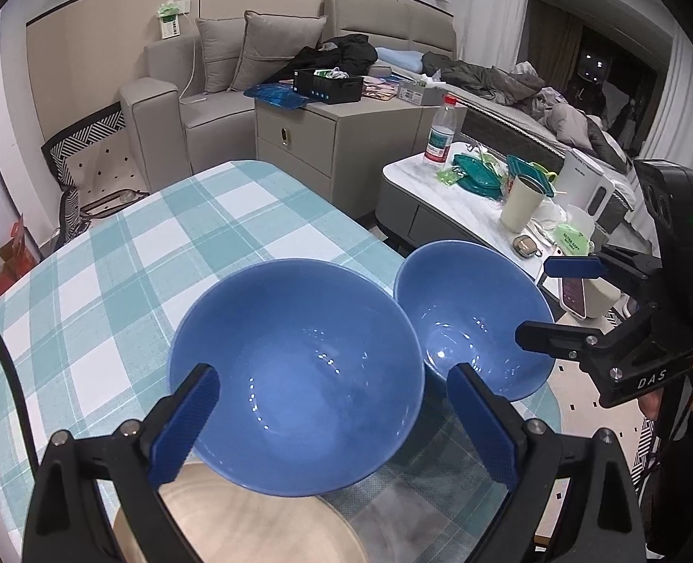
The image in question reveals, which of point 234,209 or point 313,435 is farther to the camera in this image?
point 234,209

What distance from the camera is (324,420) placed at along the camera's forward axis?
0.686ft

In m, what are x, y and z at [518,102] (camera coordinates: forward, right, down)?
(1.478, 1.224, -1.253)

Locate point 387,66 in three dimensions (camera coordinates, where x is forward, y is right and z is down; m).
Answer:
(1.258, 0.238, -1.186)

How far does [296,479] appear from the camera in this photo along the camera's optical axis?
0.467ft

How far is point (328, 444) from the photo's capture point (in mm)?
189

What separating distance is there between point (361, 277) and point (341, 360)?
0.236 feet

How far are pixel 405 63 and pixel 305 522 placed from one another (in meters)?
2.212

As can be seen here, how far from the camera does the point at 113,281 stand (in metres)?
0.291

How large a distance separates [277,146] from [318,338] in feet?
2.624

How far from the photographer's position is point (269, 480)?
0.135 metres

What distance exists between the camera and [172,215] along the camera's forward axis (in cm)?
38.1

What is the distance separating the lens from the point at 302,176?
83.0cm

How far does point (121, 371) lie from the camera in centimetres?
22.3

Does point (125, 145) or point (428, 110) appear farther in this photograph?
point (125, 145)

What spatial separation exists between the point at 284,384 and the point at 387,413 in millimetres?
90

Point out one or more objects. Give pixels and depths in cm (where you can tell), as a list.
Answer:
- beige plate [251,536]
- teal-and-white checked cloth [157,234]: 35.4 cm
- large blue bowl [296,385]: 22.6 cm
- low white side table [430,182]: 69.8 cm
- water bottle [439,133]
- cream cup [521,202]: 54.7 cm

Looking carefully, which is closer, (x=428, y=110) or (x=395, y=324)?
(x=395, y=324)
